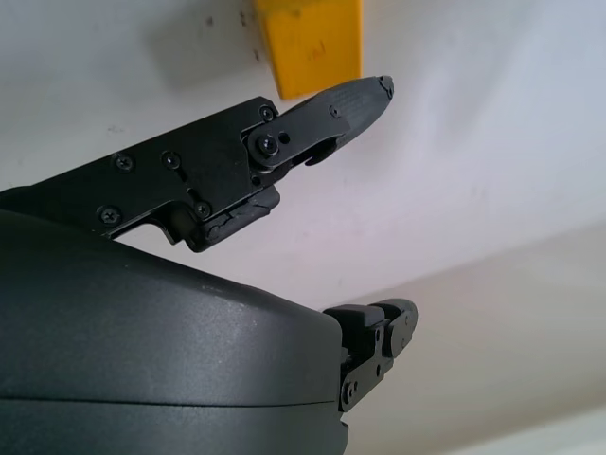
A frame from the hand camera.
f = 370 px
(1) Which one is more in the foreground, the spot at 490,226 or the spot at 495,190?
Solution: The spot at 495,190.
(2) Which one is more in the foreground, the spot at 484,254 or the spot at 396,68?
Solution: The spot at 396,68.
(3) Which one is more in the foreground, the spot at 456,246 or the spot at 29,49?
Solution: The spot at 29,49.
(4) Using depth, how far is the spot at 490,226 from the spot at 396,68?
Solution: 13.9 inches.
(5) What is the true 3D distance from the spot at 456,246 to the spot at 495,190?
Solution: 5.5 inches.
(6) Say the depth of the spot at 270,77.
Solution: 9.6 inches.
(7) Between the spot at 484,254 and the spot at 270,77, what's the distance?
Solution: 20.4 inches.
